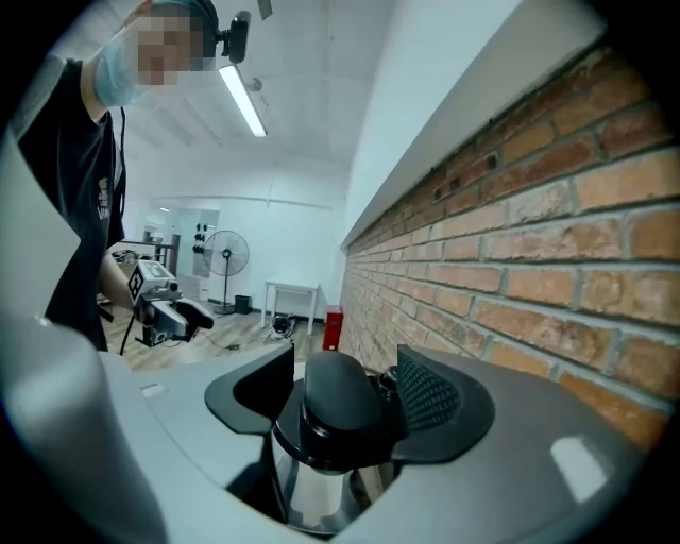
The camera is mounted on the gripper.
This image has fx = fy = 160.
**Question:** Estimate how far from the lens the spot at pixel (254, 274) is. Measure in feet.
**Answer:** 8.9ft

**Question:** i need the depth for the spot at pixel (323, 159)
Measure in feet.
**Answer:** 9.0ft

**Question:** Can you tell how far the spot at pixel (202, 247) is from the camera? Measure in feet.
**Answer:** 8.6ft

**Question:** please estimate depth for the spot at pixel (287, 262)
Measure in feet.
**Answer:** 9.1ft

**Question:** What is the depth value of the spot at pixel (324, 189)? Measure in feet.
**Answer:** 9.1ft

